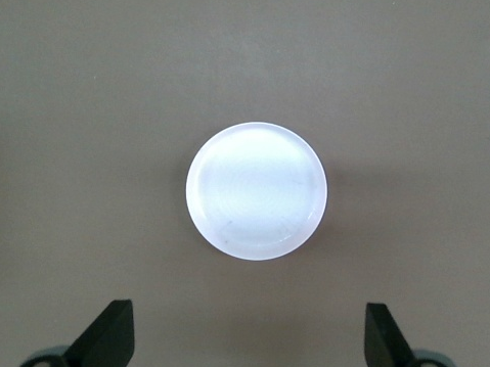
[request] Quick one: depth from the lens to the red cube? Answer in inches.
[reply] I can't answer that: there isn't a red cube in the photo.
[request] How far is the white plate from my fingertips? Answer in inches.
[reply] 14.6 inches
